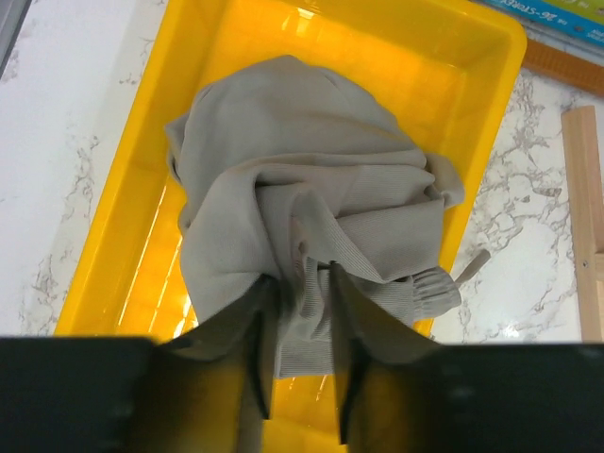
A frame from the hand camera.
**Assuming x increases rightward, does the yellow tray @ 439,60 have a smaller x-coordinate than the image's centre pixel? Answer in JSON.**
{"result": "no"}

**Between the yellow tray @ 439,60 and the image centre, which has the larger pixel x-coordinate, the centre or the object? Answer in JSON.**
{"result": "the object"}

